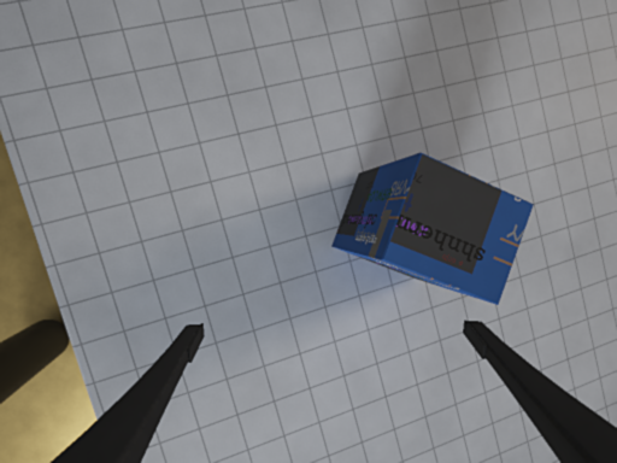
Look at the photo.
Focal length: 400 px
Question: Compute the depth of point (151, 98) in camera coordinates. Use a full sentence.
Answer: In this image, the depth of point (151, 98) is roughly 27.0 centimetres.

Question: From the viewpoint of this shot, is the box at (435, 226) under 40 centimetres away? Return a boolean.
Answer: True

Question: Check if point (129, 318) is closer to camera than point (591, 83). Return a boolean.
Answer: True

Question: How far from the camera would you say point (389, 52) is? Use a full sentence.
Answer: From the viewpoint of this photo, point (389, 52) is 30.3 centimetres away.

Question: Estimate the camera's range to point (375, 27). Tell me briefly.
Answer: The distance from the camera to point (375, 27) is 30.0 centimetres.

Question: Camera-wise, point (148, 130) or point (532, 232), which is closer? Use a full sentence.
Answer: Between point (148, 130) and point (532, 232), the one that comes first in depth is point (148, 130).

